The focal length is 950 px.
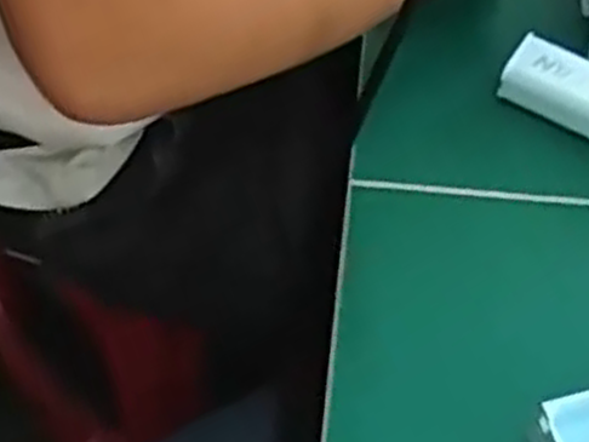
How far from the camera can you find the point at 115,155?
0.612 m

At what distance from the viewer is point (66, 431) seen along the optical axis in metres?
1.190

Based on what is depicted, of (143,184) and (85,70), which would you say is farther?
(143,184)

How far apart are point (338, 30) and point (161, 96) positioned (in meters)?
0.092

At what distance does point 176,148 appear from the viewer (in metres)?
0.604

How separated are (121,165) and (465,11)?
239 mm

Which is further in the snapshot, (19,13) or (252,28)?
(252,28)

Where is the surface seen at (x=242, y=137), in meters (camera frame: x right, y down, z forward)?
(-0.032, -0.052, 0.590)

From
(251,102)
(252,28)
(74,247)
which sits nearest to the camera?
(252,28)

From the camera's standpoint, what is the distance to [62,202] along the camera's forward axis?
62.7 centimetres

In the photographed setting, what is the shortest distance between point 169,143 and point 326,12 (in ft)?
0.599

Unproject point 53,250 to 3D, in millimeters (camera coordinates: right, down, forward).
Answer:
(-161, 19, 654)

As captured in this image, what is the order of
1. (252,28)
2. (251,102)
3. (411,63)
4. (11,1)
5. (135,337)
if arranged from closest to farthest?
(11,1) < (252,28) < (411,63) < (251,102) < (135,337)

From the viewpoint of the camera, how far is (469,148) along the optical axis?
48.3 cm

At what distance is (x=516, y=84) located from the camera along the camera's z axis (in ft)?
1.575

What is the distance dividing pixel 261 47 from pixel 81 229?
0.221 metres

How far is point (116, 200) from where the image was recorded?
2.039ft

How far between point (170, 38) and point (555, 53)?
19.6 cm

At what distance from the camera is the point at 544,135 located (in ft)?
1.604

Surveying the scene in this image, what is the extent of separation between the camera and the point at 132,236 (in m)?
0.621

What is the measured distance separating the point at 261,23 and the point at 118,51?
0.224 ft

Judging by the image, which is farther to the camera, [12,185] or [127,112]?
[12,185]

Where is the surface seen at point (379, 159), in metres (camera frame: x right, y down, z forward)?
(0.043, -0.031, 0.473)
